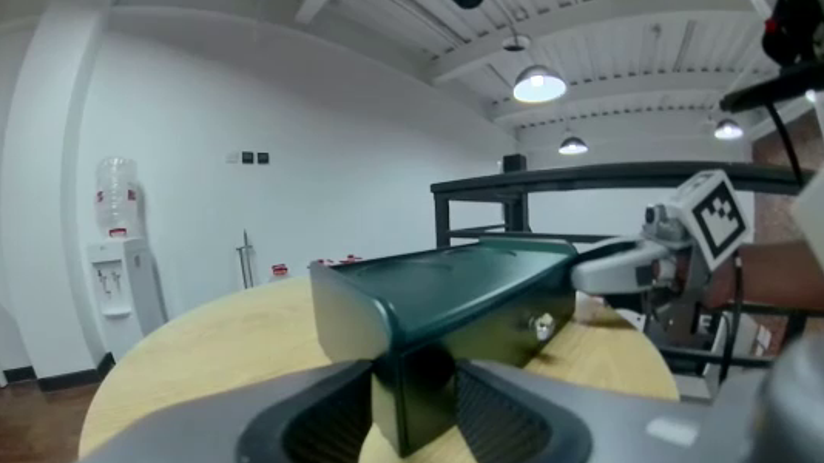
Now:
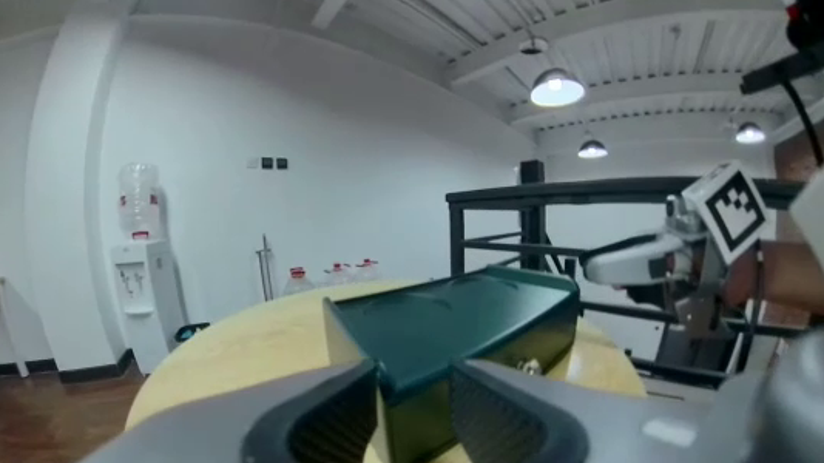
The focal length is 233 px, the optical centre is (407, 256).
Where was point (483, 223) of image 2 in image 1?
[468, 215]
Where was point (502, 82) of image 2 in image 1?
[484, 80]
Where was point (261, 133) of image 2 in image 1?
[243, 126]
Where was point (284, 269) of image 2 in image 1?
[266, 266]
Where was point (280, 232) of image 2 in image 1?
[261, 227]
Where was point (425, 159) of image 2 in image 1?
[407, 154]
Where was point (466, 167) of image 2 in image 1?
[448, 162]
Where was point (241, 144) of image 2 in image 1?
[223, 137]
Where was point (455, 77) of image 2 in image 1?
[438, 74]
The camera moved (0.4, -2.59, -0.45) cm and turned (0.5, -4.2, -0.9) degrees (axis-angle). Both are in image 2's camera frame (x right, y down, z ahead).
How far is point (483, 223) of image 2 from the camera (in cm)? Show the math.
Match in image 1: (468, 215)
Lens distortion: small
With the camera's turn undone = (468, 215) rotated by (-0.5, 4.2, 0.9) degrees = (487, 217)
Disparity in y = 217 - 223 = -6 px, too small to triangulate
Depth by eye ≈ 272.7 cm
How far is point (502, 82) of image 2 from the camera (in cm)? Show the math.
Match in image 1: (484, 80)
Lens distortion: too large to triangulate
Depth by eye ≈ 198.6 cm
